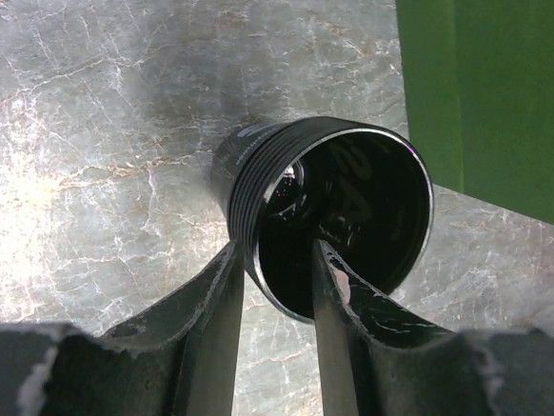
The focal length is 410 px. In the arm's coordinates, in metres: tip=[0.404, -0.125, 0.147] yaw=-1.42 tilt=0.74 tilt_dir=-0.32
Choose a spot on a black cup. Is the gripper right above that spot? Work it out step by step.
Black cup: pixel (321, 178)
Going straight down, the gripper lands at: (199, 183)
Offset right in the picture: about 0.059 m
Offset up in the picture: about 0.009 m
Picture right, in the arm's axes = (cos(yaw), sin(yaw)) = (cos(-1.42), sin(-1.42)) = (0.150, -0.989)
Picture up, in the arm's axes = (-sin(yaw), cos(yaw)) = (0.989, 0.150)
Move = offset right * picture right + offset up * picture up = 0.059 * (0.150, -0.989) + 0.009 * (0.989, 0.150) = (0.018, -0.057) m
Target = tip + move = (0.404, -0.125) + (0.018, -0.057) = (0.422, -0.182) m
Length of the move = sqrt(0.018^2 + (-0.057)^2) = 0.060 m
Lined up (within 0.02 m)? 0.060 >= 0.02, so no
